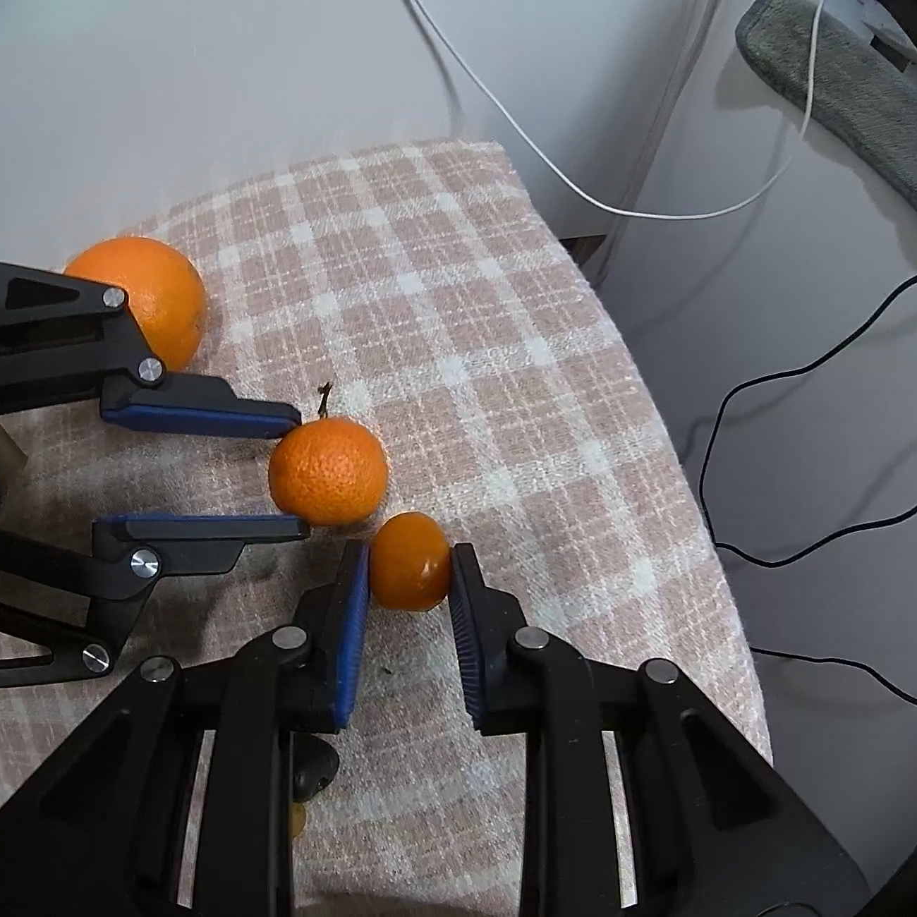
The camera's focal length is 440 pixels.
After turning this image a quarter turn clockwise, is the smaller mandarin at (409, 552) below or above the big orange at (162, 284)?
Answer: below
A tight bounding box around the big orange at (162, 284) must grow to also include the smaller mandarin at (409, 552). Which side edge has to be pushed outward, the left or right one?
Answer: right
